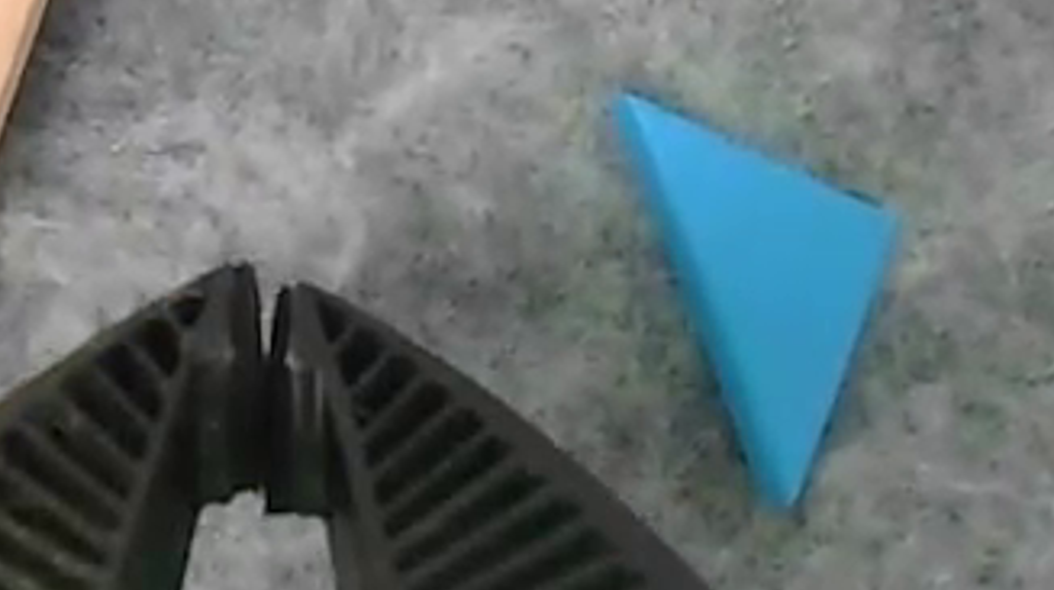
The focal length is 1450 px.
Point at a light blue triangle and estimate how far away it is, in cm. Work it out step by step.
Pixel: (768, 269)
Edge pixels: (688, 307), (898, 223)
Span in pixels = sqrt((898 - 688)^2 + (307 - 223)^2) = 226 px
Actual span: about 2.5 cm
Distance from the camera = focal length * actual span / span in pixels = 1450 * 2.5 / 226 = 16.0 cm
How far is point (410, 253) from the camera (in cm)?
16.0
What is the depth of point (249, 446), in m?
0.120
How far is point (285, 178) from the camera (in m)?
0.159
